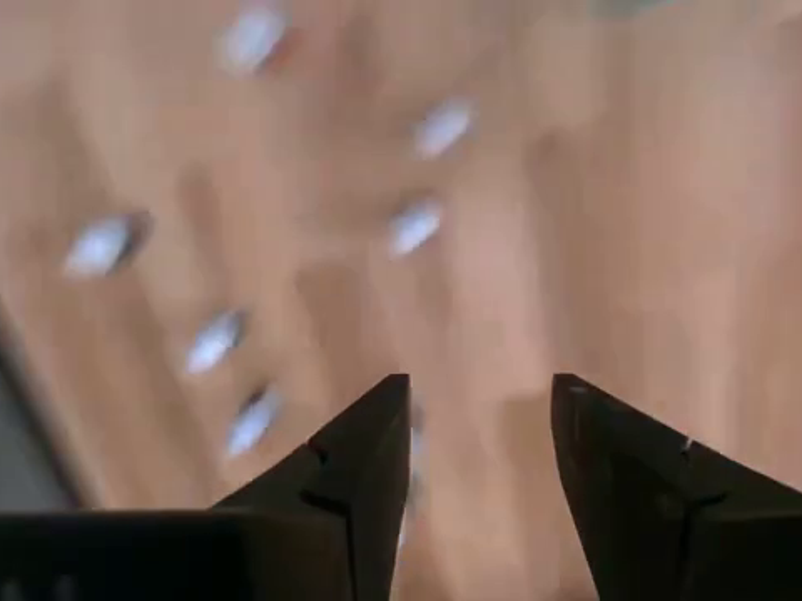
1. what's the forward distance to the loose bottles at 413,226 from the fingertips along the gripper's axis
18.9cm along the approach axis.
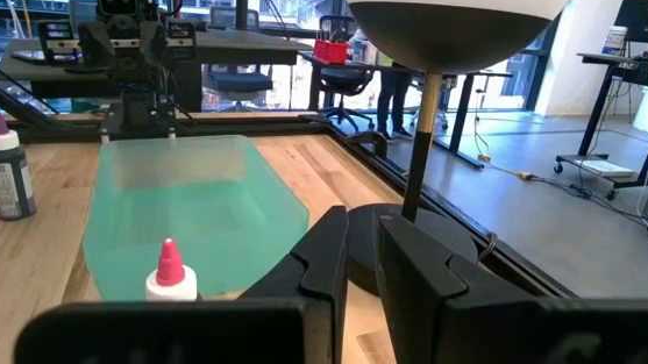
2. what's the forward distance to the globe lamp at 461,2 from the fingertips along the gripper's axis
18.4cm along the approach axis.
